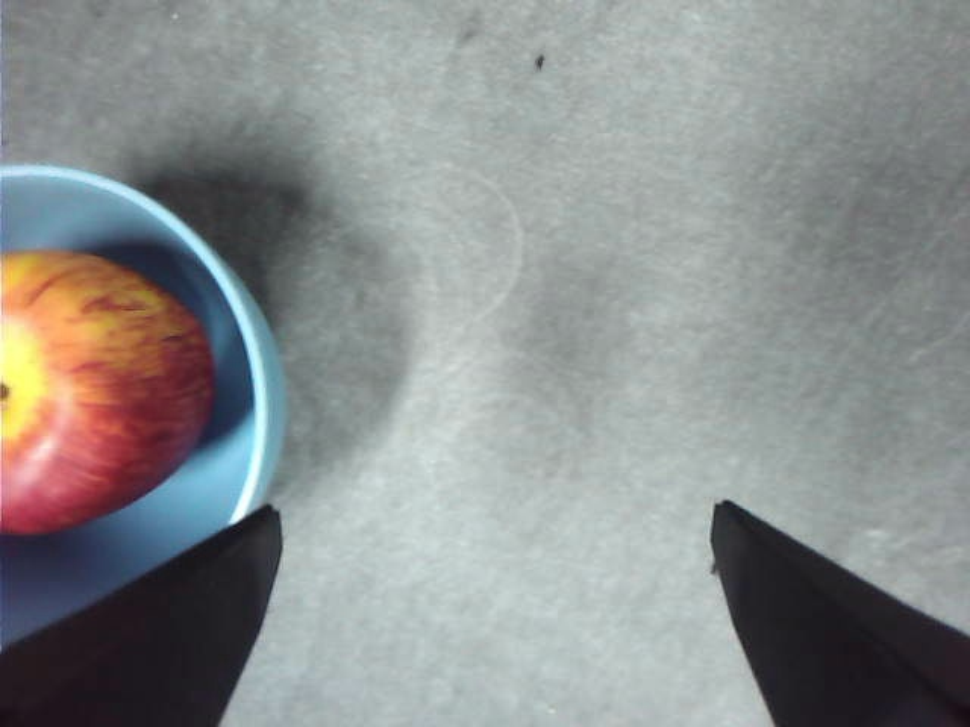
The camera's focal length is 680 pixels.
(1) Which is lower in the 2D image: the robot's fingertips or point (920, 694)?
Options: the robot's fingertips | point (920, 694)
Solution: point (920, 694)
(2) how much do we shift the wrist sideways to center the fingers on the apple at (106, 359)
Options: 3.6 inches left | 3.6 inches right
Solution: 3.6 inches left
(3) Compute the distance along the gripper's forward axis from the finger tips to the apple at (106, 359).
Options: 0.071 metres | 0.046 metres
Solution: 0.046 metres
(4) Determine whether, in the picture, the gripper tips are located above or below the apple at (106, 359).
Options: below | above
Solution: below
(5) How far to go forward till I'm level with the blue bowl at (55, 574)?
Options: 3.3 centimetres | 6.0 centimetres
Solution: 6.0 centimetres
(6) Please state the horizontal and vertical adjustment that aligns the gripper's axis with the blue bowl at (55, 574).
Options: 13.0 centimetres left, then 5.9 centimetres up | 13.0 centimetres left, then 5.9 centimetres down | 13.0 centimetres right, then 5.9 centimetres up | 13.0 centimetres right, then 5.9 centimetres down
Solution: 13.0 centimetres left, then 5.9 centimetres down
